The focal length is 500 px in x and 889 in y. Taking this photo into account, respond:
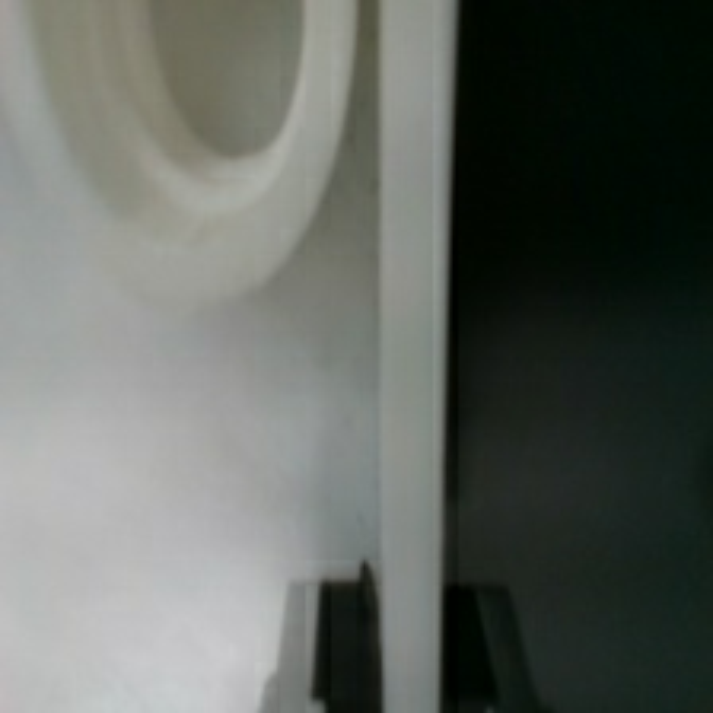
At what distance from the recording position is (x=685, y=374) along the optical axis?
94 mm

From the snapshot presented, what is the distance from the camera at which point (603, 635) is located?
0.106m

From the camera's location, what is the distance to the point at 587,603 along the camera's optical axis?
0.343 feet

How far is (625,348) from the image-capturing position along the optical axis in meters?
0.093

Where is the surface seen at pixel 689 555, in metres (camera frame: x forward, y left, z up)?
(0.102, -0.067, -0.023)

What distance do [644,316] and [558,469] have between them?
0.022 m

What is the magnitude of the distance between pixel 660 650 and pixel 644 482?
0.080ft

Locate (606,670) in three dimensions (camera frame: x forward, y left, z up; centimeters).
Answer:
(10.8, -5.2, -3.8)

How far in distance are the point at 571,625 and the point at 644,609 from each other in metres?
0.015

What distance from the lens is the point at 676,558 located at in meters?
0.103

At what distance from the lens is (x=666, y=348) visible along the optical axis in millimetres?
93

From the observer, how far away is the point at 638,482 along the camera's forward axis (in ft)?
0.325

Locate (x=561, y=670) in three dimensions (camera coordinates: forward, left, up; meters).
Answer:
(0.108, -0.043, -0.038)

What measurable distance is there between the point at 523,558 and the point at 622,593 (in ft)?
0.071

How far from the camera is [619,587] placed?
0.104m

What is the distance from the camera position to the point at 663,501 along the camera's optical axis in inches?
3.93

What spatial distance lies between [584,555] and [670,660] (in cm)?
2.6
